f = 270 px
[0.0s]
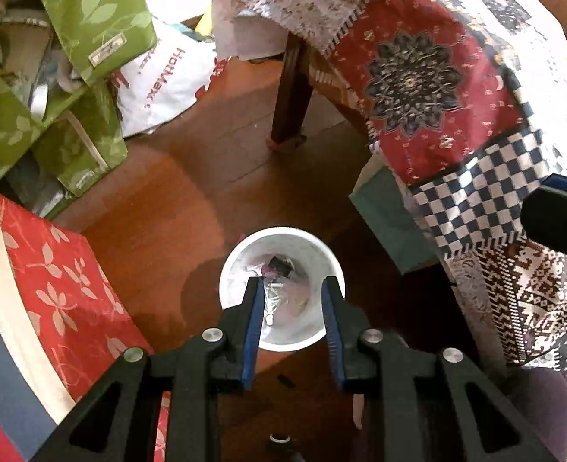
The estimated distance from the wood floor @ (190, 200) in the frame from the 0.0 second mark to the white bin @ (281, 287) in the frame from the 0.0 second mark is 29.0 cm.
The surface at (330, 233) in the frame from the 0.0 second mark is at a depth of 61.7 cm.
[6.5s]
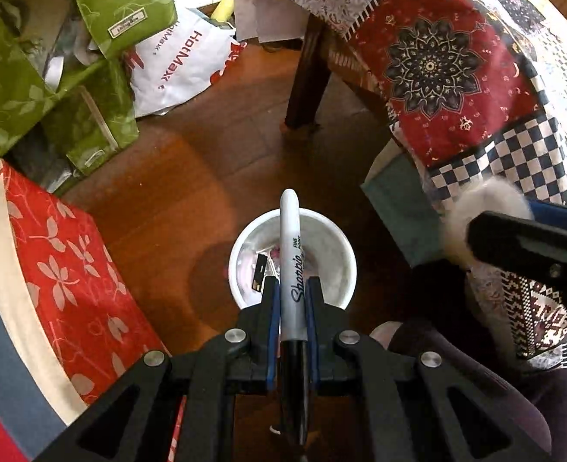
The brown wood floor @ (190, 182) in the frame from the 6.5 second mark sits 58.2 cm from the camera.
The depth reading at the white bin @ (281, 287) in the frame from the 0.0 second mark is 53.8 cm.
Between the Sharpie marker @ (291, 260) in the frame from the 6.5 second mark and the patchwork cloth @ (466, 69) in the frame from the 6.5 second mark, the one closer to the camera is the Sharpie marker.
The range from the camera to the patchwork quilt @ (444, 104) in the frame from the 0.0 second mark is 19.7 cm.
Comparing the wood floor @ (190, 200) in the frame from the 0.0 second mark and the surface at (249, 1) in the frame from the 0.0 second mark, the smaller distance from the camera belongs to the surface at (249, 1) in the frame from the 0.0 second mark.
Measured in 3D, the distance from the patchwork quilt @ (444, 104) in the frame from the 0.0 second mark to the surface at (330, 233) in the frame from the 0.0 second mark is 44.1 cm.
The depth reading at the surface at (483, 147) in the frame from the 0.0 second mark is 19.9 cm.
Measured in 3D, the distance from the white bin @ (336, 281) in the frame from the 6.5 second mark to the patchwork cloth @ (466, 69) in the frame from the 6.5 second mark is 35.7 cm.
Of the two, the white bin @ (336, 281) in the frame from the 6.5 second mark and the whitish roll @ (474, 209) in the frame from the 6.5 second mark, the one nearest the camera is the whitish roll.
